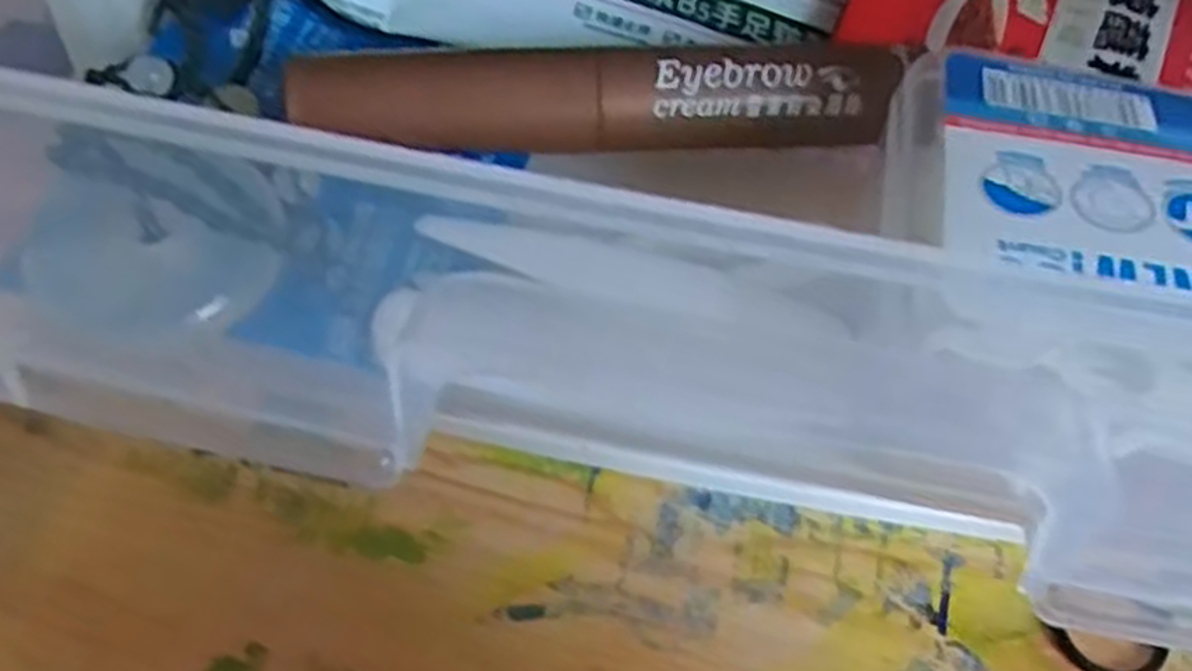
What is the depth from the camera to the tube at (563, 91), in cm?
14.0
